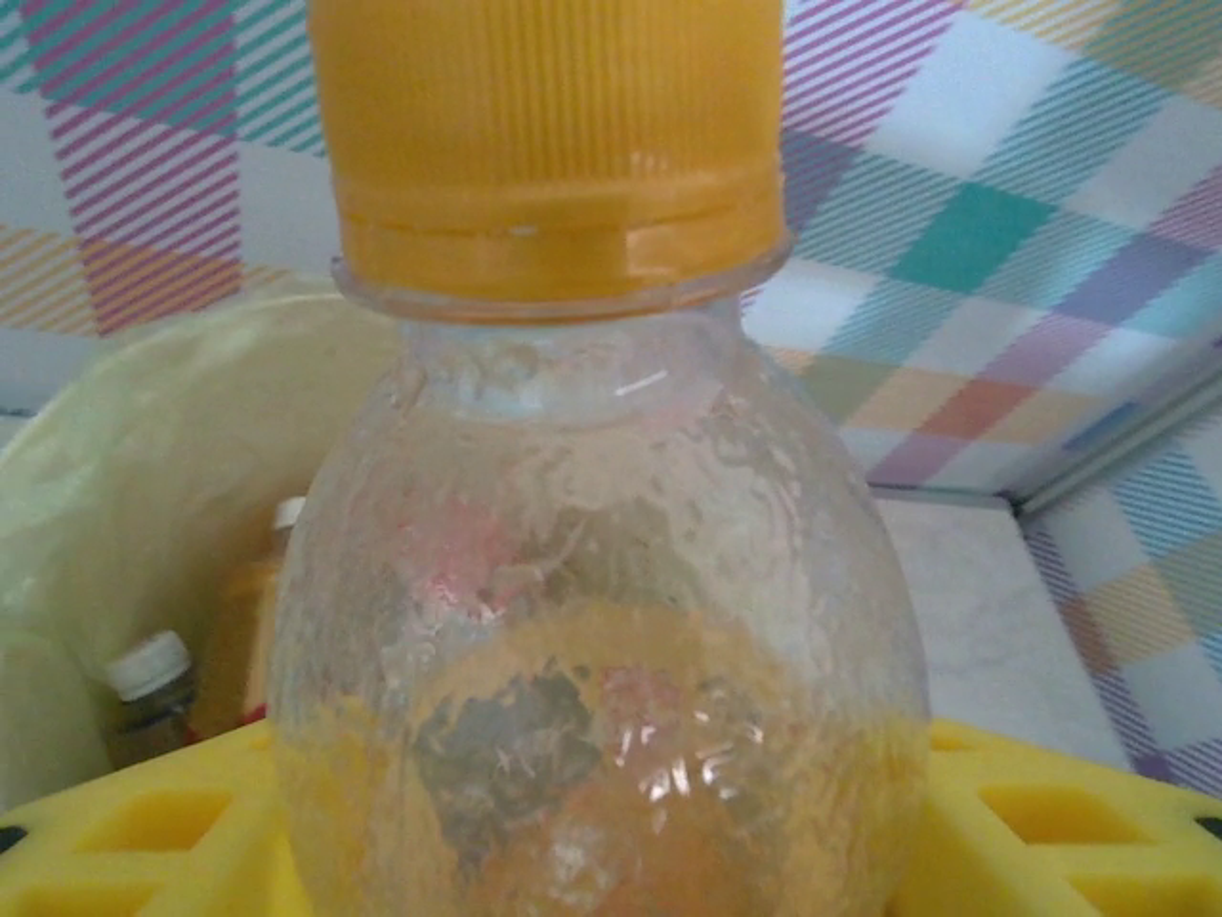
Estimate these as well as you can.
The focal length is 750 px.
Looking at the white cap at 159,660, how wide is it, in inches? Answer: 0.9 in
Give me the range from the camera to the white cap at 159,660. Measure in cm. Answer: 33.8 cm
